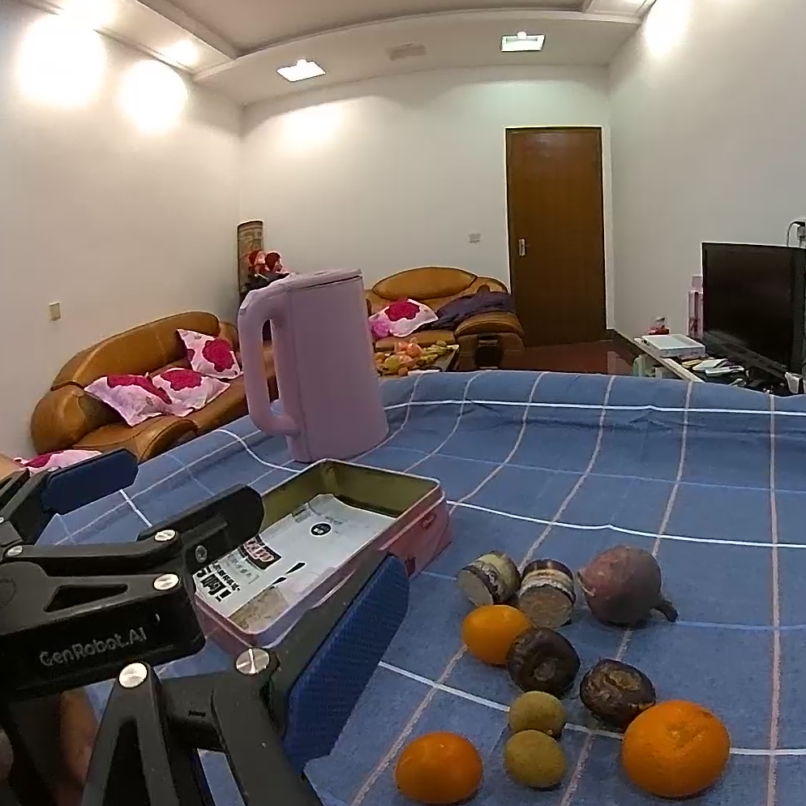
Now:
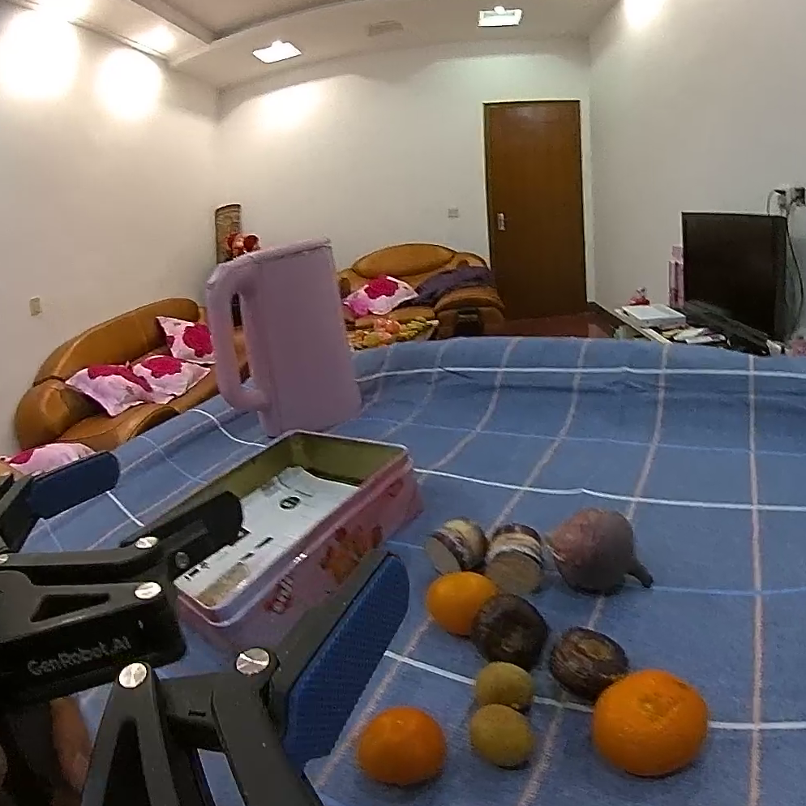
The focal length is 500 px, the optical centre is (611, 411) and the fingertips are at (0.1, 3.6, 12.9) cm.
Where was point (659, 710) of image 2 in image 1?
[684, 737]
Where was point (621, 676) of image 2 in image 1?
[649, 705]
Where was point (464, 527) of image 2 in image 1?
[497, 561]
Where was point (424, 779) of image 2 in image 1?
[460, 800]
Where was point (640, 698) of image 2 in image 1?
[667, 726]
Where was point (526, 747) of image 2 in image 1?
[558, 770]
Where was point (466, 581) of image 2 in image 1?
[500, 614]
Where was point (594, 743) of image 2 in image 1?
[622, 767]
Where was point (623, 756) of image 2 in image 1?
[650, 779]
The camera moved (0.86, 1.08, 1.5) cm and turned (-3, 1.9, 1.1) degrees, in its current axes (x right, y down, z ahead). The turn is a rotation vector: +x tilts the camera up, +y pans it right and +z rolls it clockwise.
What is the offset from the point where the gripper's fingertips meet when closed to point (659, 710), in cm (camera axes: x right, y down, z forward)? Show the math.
Match in image 1: (684, 737)
Lens distortion: too large to triangulate
Estimated depth ≈ 16.4 cm
Right of the camera ≈ 1.8 cm
Down from the camera ≈ 11.3 cm
From the fingertips = (right, down, depth) - fingertips = (1.8, 11.3, 16.4) - (0.1, 3.6, 12.9) = (1.7, 7.7, 3.5) cm
Between the fingers? no
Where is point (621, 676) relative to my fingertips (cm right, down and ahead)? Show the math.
Match in image 1: (649, 705)
Lens distortion: too large to triangulate
Estimated depth ≈ 20.0 cm
Right of the camera ≈ 0.4 cm
Down from the camera ≈ 11.8 cm
From the fingertips = (right, down, depth) - fingertips = (0.4, 11.8, 20.0) - (0.1, 3.6, 12.9) = (0.3, 8.2, 7.1) cm
Between the fingers? no
